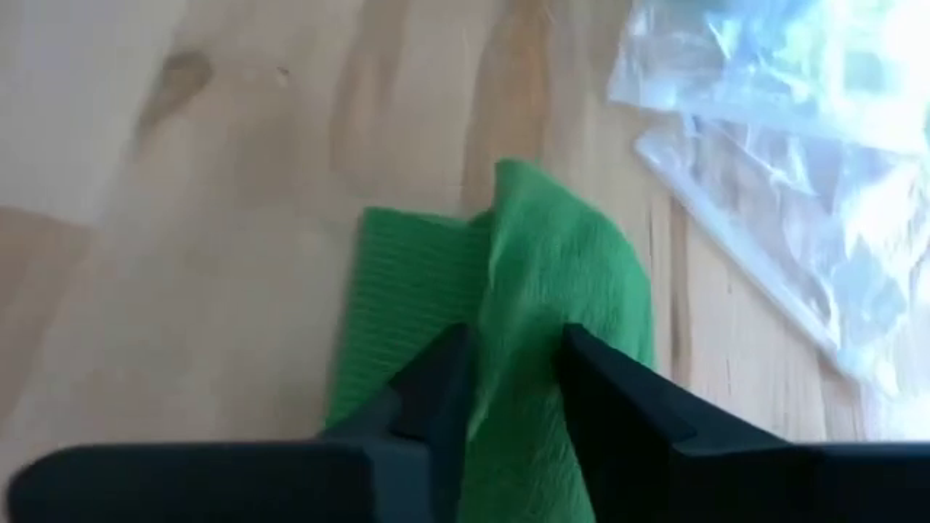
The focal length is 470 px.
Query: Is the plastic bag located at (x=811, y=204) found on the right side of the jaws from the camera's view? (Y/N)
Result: Y
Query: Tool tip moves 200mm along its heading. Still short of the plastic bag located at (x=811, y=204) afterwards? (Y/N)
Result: N
